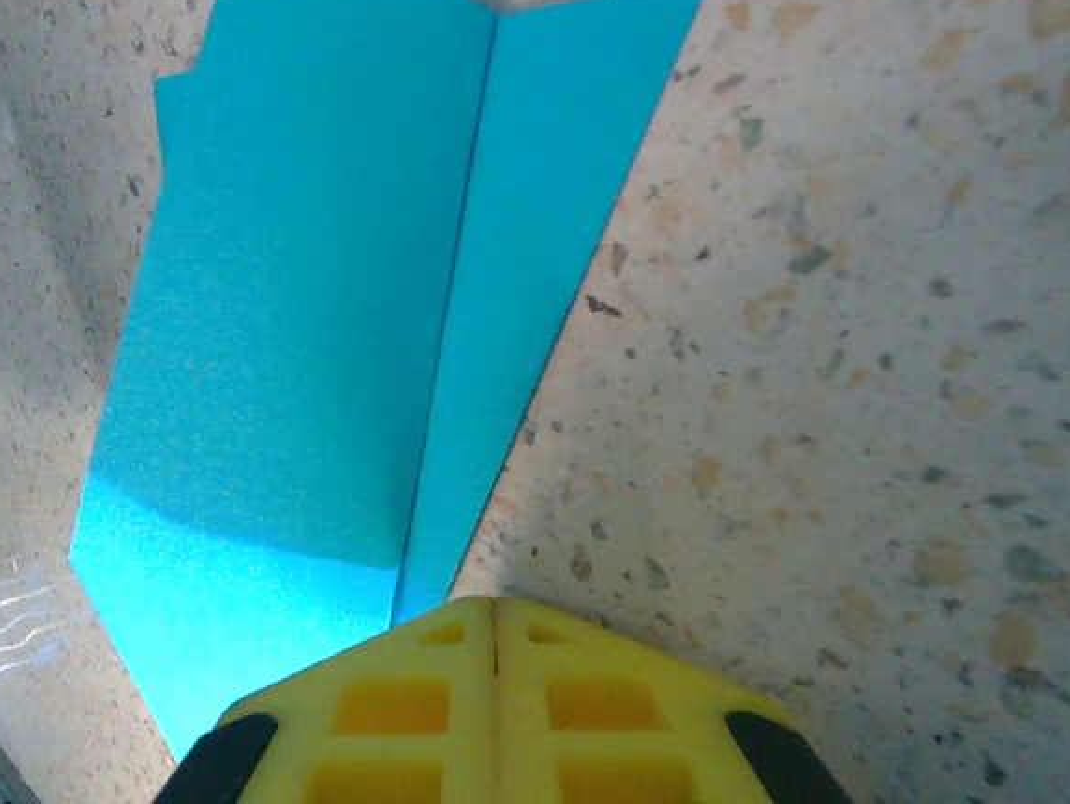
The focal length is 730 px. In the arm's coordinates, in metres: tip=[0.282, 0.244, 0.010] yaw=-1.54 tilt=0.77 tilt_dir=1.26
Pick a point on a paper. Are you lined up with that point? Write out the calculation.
Paper: pixel (397, 160)
Spot straight below the gripper: (507, 630)
Offset right in the image: about -0.008 m
Offset up in the image: about 0.059 m
Image right, in the arm's axes = (cos(yaw), sin(yaw)) = (cos(-1.54), sin(-1.54)) = (0.031, -1.000)
Image up, in the arm's axes = (-sin(yaw), cos(yaw)) = (1.000, 0.031)
Move = offset right * image right + offset up * image up = -0.008 * (0.031, -1.000) + 0.059 * (1.000, 0.031) = (0.059, 0.010) m
New position = tip + move = (0.282, 0.244) + (0.059, 0.010) = (0.341, 0.254) m
Length of the move = sqrt(0.059^2 + 0.010^2) = 0.060 m
Lined up (within 0.02 m)? 0.060 >= 0.02, so no
